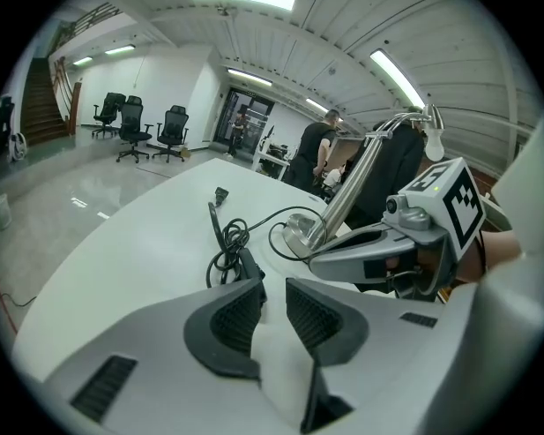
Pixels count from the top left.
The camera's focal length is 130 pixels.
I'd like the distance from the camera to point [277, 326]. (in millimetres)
~116 millimetres
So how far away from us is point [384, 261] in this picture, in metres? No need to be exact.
~0.10 metres
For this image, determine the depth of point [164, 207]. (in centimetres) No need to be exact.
~19 centimetres
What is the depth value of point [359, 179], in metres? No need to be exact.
~0.20 metres
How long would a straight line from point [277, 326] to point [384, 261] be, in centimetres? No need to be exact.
~12 centimetres
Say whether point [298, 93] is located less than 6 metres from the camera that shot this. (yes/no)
yes
